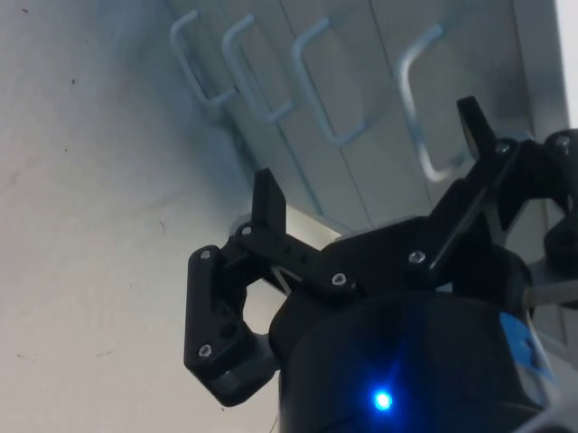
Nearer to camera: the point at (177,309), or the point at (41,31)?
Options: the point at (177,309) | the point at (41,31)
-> the point at (41,31)
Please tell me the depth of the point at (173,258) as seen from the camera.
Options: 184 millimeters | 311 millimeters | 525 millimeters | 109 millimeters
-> 525 millimeters
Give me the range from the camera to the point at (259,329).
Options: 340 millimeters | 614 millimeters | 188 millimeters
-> 614 millimeters
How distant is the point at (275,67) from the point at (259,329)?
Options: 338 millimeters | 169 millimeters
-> 338 millimeters
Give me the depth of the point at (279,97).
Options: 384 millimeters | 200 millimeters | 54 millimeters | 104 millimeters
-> 384 millimeters
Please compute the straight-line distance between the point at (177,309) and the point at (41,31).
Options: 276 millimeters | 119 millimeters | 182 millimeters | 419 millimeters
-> 276 millimeters
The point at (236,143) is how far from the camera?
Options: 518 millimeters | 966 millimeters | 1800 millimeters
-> 518 millimeters
